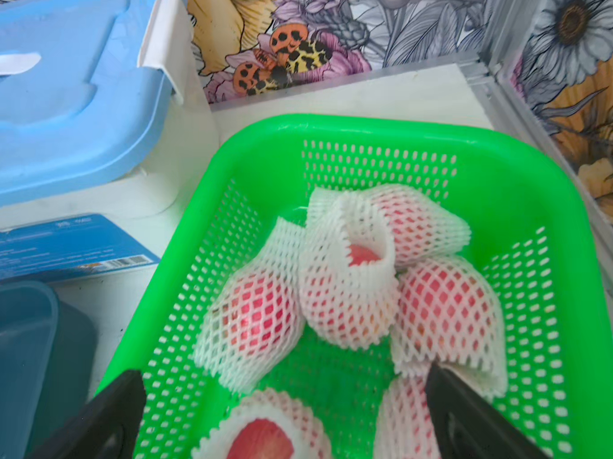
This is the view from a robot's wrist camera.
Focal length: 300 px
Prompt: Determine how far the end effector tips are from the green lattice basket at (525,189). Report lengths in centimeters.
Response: 21.2

